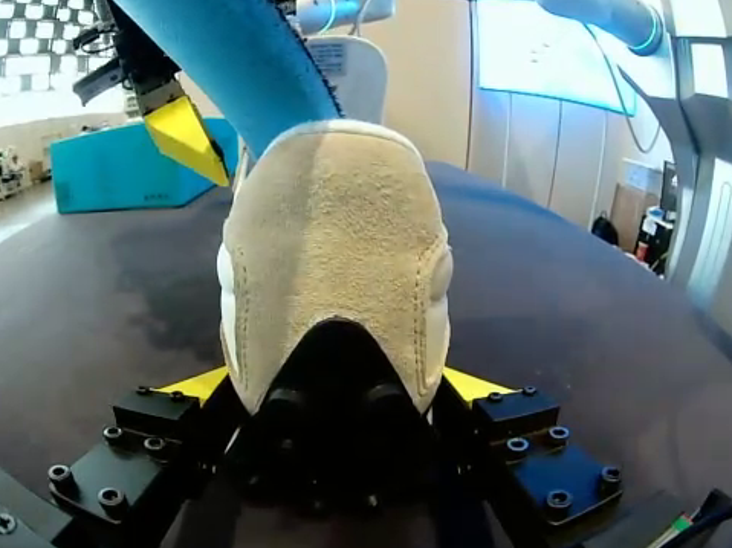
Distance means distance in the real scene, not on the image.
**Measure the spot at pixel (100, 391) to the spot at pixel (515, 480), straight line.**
18.3 cm

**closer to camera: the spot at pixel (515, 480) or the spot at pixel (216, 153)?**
The spot at pixel (515, 480)

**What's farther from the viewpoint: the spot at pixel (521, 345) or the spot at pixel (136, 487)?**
The spot at pixel (521, 345)

